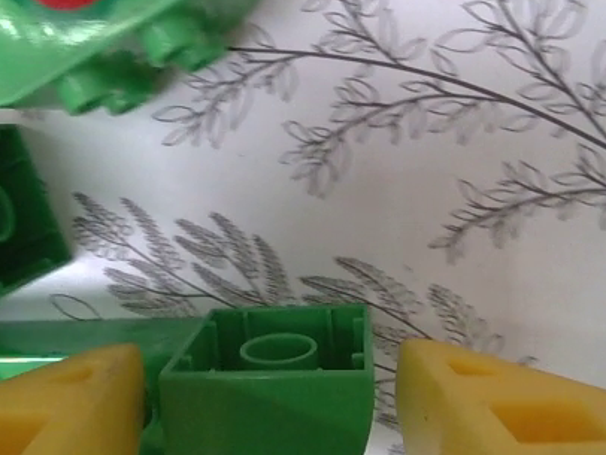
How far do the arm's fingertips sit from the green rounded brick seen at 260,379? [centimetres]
From the end effector fingertips to the green rounded brick seen at 260,379 it is 1.2 cm.

